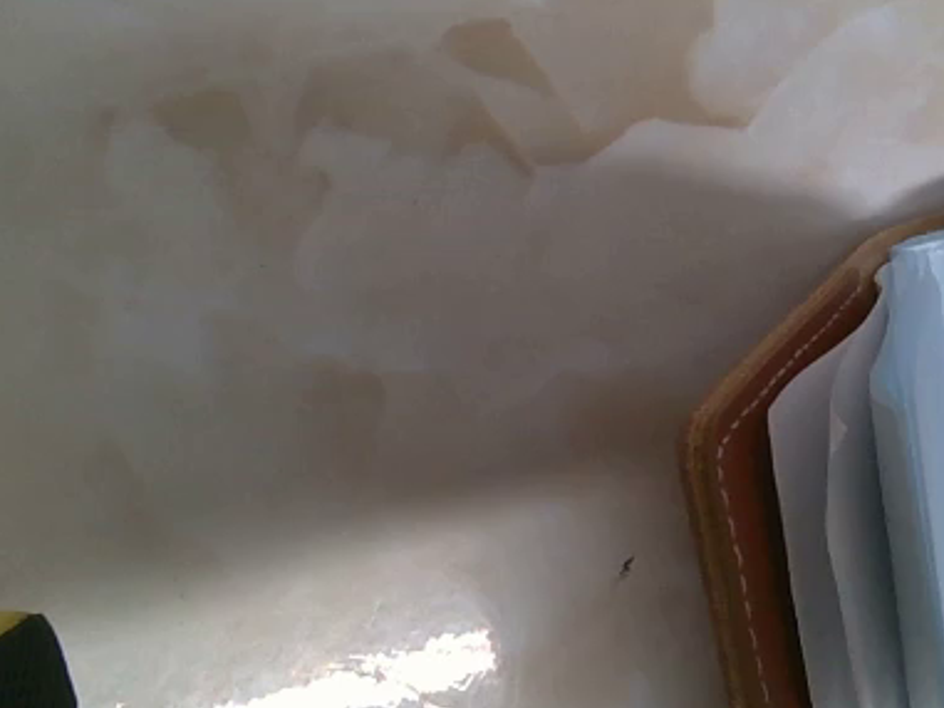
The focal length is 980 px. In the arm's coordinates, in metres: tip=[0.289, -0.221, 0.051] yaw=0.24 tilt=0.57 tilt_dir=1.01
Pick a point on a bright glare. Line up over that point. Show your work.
Bright glare: at (353, 677)
Going straight down, the gripper lands at: (419, 554)
Error right in the picture ≈ -0.009 m
Error up in the picture ≈ -0.015 m
Picture right, in the arm's axes = (cos(yaw), sin(yaw)) = (cos(0.24), sin(0.24)) = (0.971, 0.238)
Picture up, in the arm's axes = (-sin(yaw), cos(yaw)) = (-0.238, 0.971)
Move = error right × picture right + error up × picture up = -0.009 × (0.971, 0.238) + (-0.015) × (-0.238, 0.971) = (-0.005, -0.017) m
Target = tip + move = (0.289, -0.221) + (-0.005, -0.017) = (0.284, -0.238) m
Distance to move = √((-0.005)² + (-0.017)²) = 0.018 m
Already lined up (within 0.02 m)? 0.018 < 0.02, so yes
